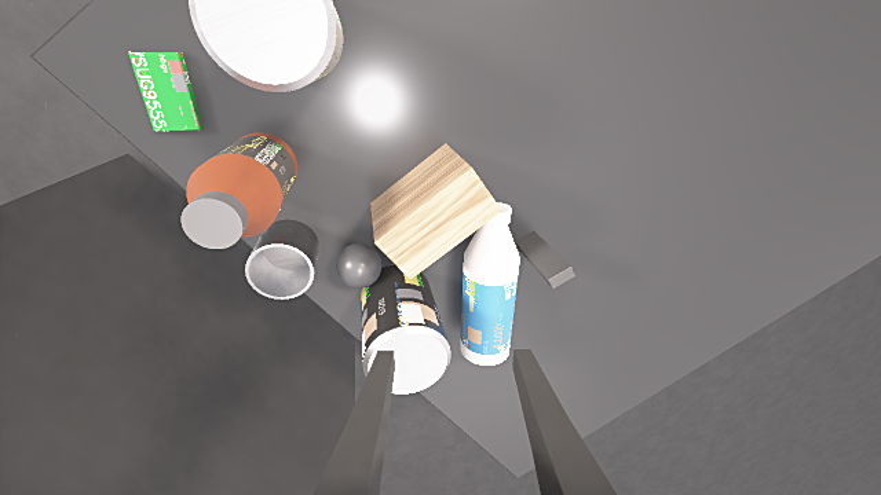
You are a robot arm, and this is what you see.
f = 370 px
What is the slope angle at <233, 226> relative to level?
1°
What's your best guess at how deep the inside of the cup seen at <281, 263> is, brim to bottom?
1.8 inches
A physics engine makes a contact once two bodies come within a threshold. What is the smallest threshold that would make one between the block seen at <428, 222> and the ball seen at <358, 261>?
0.9 inches
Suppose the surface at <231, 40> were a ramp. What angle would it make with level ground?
0°
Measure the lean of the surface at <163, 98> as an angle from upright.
90°
